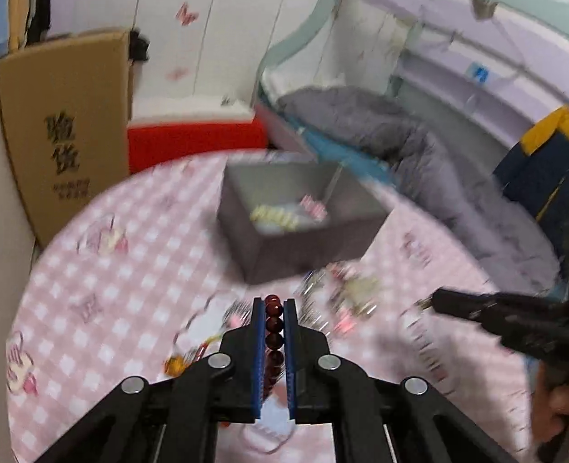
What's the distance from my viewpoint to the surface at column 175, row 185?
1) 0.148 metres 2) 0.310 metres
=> 2
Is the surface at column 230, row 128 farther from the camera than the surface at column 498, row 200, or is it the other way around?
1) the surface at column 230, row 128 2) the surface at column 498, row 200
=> 1
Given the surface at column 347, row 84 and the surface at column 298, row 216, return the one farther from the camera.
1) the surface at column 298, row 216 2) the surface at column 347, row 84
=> 2
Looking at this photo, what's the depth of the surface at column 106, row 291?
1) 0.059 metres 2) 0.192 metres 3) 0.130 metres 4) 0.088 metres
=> 2
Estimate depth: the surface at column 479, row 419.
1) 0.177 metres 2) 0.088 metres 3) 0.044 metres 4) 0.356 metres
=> 1
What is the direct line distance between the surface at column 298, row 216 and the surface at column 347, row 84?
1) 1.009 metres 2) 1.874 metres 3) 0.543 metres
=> 2
